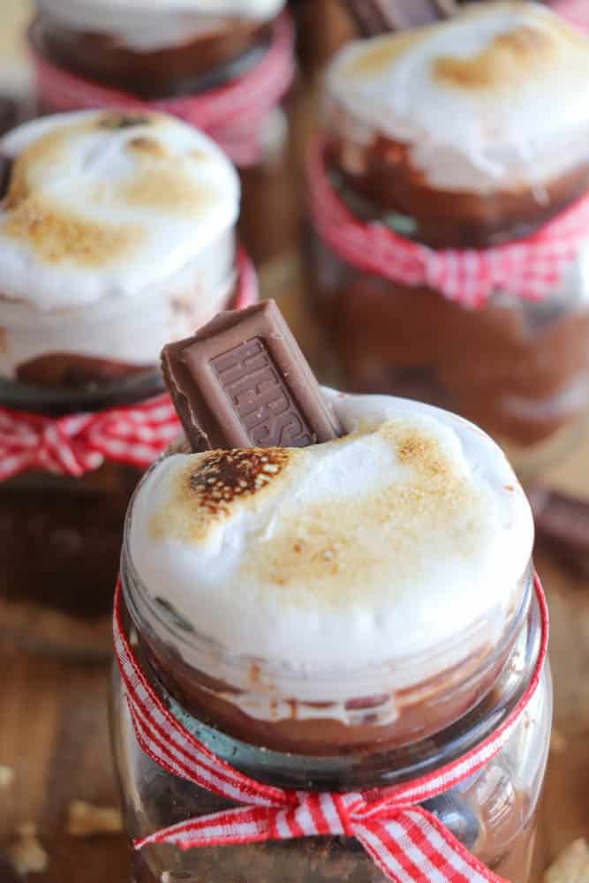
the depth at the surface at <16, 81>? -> around 22.2 inches
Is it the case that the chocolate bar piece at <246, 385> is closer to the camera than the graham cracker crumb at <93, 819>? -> yes
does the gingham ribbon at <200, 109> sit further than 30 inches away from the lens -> no
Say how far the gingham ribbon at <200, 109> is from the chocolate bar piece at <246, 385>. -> around 6.1 inches
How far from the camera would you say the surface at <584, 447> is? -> around 17.6 inches
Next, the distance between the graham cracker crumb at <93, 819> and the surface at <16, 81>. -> around 11.2 inches
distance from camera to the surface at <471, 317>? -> around 15.9 inches
